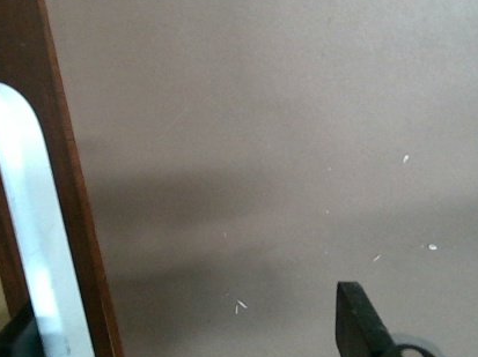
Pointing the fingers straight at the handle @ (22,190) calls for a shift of 0.044 metres to the left and 0.052 metres up.
